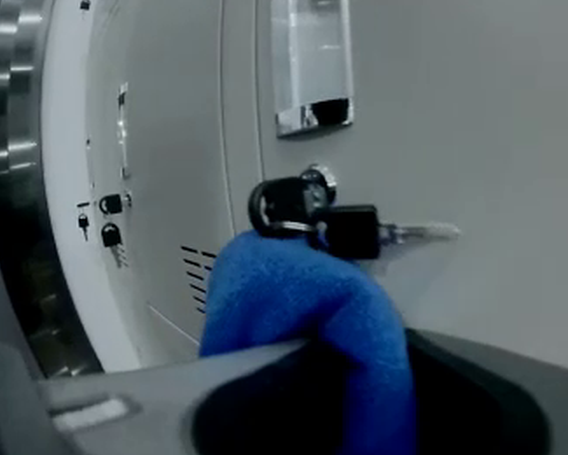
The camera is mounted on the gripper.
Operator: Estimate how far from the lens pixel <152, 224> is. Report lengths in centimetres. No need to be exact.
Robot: around 28 centimeters
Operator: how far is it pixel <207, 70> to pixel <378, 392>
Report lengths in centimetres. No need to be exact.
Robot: around 19 centimeters
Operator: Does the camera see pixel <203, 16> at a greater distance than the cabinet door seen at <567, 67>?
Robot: yes
